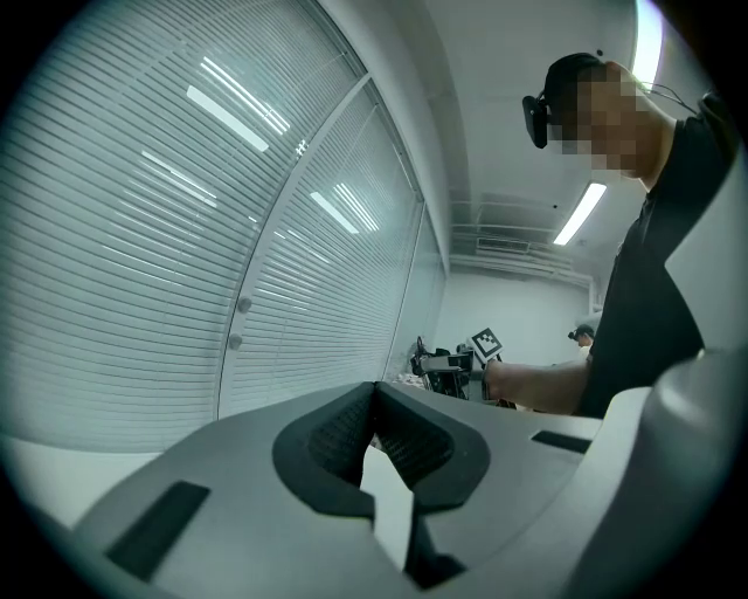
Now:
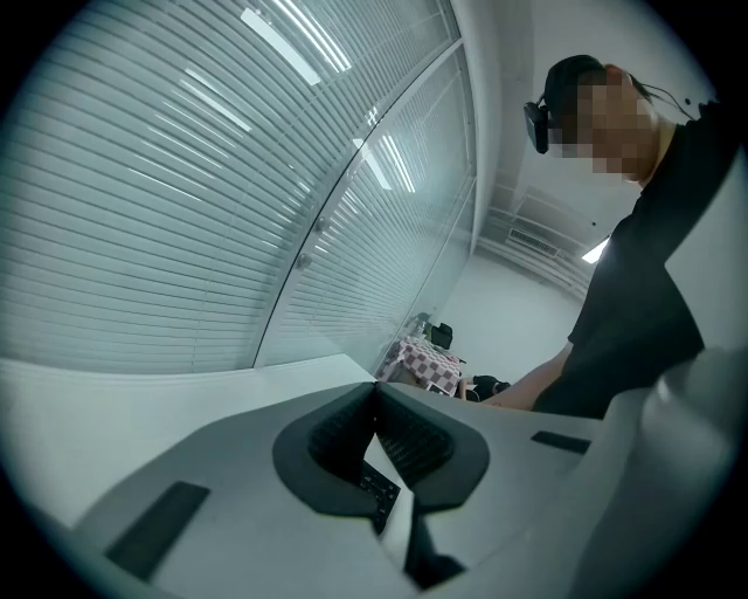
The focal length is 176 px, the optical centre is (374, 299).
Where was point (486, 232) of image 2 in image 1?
[456, 248]
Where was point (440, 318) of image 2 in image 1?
[433, 344]
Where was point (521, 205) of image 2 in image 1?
[481, 213]
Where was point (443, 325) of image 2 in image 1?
[439, 350]
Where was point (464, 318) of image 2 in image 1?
[458, 334]
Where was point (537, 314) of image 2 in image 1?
[527, 311]
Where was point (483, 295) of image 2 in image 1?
[469, 308]
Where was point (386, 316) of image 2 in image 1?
[360, 361]
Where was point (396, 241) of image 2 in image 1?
[344, 289]
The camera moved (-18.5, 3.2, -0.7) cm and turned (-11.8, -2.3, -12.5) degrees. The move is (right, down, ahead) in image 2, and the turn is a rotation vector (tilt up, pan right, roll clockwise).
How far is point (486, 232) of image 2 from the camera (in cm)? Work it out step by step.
Same point in image 1: (456, 248)
Lens distortion: too large to triangulate
Estimated depth: about 349.3 cm
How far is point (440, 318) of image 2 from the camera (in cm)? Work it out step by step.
Same point in image 1: (433, 344)
Lens distortion: small
Corrected for the turn = (433, 344) rotated by (11.8, 2.3, 12.5) degrees = (432, 319)
Shift in x = 432 - 440 = -8 px, too small to triangulate
Estimated depth: about 397.4 cm
